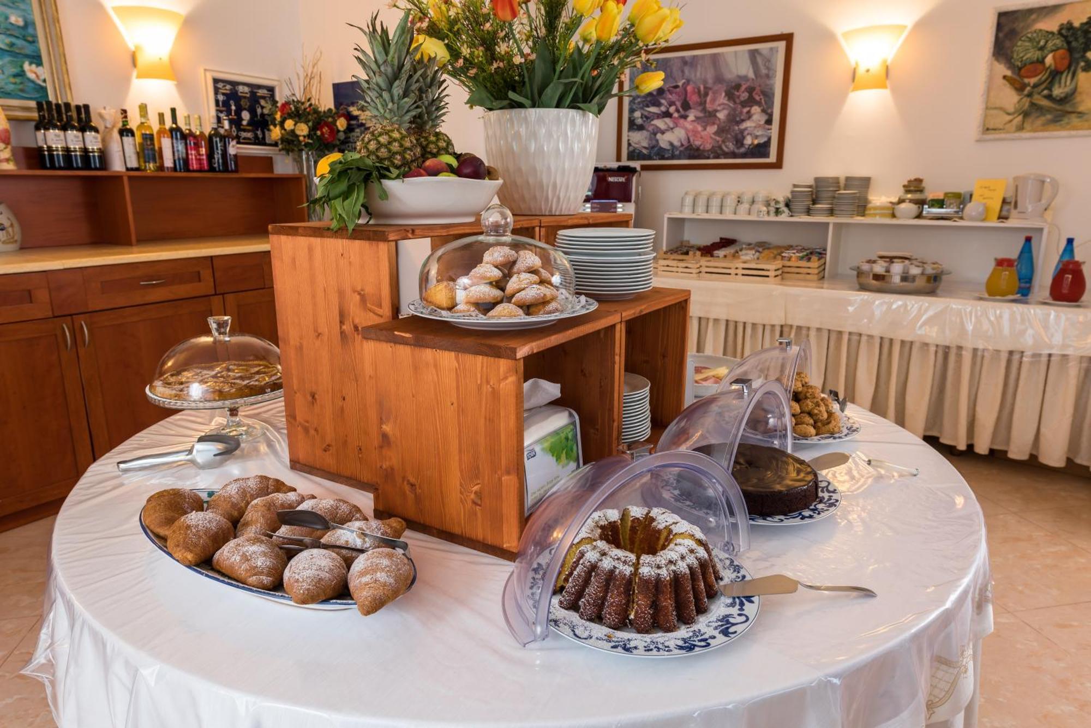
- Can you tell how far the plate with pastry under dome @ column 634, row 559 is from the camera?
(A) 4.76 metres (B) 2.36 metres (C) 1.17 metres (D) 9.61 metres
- C
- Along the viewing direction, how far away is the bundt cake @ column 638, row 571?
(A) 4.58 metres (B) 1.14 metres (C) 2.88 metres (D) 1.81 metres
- B
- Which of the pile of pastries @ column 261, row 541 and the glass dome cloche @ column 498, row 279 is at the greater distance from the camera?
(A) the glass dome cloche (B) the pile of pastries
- A
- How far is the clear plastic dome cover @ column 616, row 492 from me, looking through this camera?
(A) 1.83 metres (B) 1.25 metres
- B
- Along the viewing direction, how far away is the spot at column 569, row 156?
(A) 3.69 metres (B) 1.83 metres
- B
